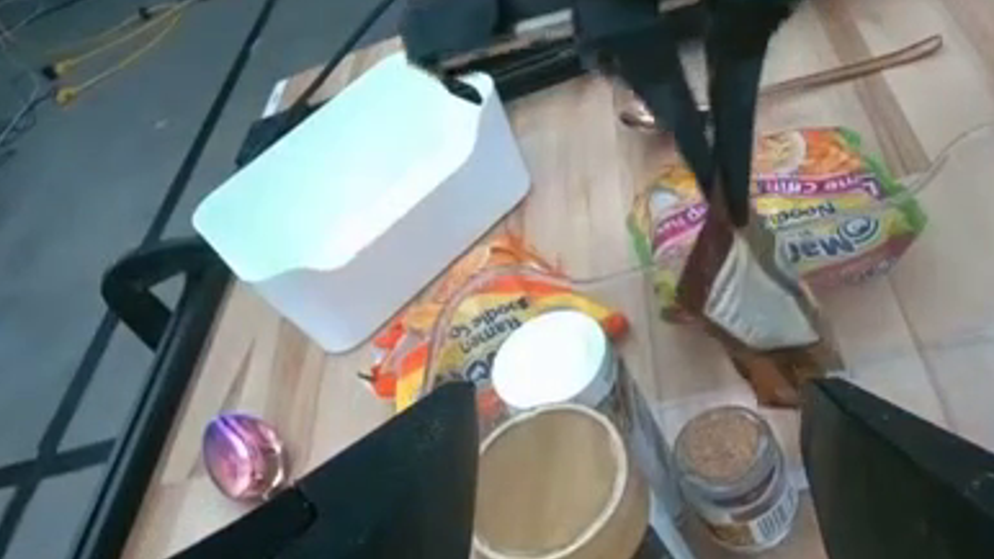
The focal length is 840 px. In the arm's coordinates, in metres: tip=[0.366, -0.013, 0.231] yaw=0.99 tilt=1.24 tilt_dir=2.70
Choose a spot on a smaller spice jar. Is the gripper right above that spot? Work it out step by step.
Smaller spice jar: pixel (727, 462)
Going straight down, the gripper lands: below the picture
Error right in the picture ≈ -0.023 m
Error up in the picture ≈ 0.119 m
Picture right, in the arm's axes = (cos(yaw), sin(yaw)) = (cos(0.99), sin(0.99)) = (0.549, 0.836)
Picture up, in the arm's axes = (-sin(yaw), cos(yaw)) = (-0.836, 0.549)
Move = error right · picture right + error up · picture up = -0.023 · (0.549, 0.836) + 0.119 · (-0.836, 0.549) = (-0.112, 0.046) m
New position = tip + move = (0.366, -0.013) + (-0.112, 0.046) = (0.254, 0.033) m
Length of the move = √((-0.112)² + 0.046²) = 0.121 m
Lined up (within 0.02 m)? 0.121 ≥ 0.02, so no
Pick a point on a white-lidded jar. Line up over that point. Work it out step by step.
White-lidded jar: pixel (549, 361)
Going straight down, the gripper lands: below the picture
Error right in the picture ≈ -0.071 m
Error up in the picture ≈ 0.139 m
Picture right, in the arm's axes = (cos(yaw), sin(yaw)) = (cos(0.99), sin(0.99)) = (0.549, 0.836)
Picture up, in the arm's axes = (-sin(yaw), cos(yaw)) = (-0.836, 0.549)
Move = error right · picture right + error up · picture up = -0.071 · (0.549, 0.836) + 0.139 · (-0.836, 0.549) = (-0.155, 0.017) m
New position = tip + move = (0.366, -0.013) + (-0.155, 0.017) = (0.211, 0.004) m
Length of the move = √((-0.155)² + 0.017²) = 0.156 m
Lined up already (within 0.02 m)? 0.156 ≥ 0.02, so no
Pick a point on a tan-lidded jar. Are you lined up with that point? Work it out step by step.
Tan-lidded jar: pixel (552, 490)
Going straight down, the gripper lands: below the picture
Error right in the picture ≈ -0.069 m
Error up in the picture ≈ 0.084 m
Picture right, in the arm's axes = (cos(yaw), sin(yaw)) = (cos(0.99), sin(0.99)) = (0.549, 0.836)
Picture up, in the arm's axes = (-sin(yaw), cos(yaw)) = (-0.836, 0.549)
Move = error right · picture right + error up · picture up = -0.069 · (0.549, 0.836) + 0.084 · (-0.836, 0.549) = (-0.108, -0.012) m
New position = tip + move = (0.366, -0.013) + (-0.108, -0.012) = (0.258, -0.025) m
Length of the move = √((-0.108)² + (-0.012)²) = 0.109 m
Lined up (within 0.02 m)? 0.109 ≥ 0.02, so no
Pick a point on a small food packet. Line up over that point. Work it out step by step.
Small food packet: pixel (750, 307)
Going straight down, the gripper lands: below the picture
Error right in the picture ≈ 0.004 m
Error up in the picture ≈ 0.127 m
Picture right, in the arm's axes = (cos(yaw), sin(yaw)) = (cos(0.99), sin(0.99)) = (0.549, 0.836)
Picture up, in the arm's axes = (-sin(yaw), cos(yaw)) = (-0.836, 0.549)
Move = error right · picture right + error up · picture up = 0.004 · (0.549, 0.836) + 0.127 · (-0.836, 0.549) = (-0.104, 0.073) m
New position = tip + move = (0.366, -0.013) + (-0.104, 0.073) = (0.262, 0.060) m
Length of the move = √((-0.104)² + 0.073²) = 0.127 m
Lined up already (within 0.02 m)? 0.127 ≥ 0.02, so no
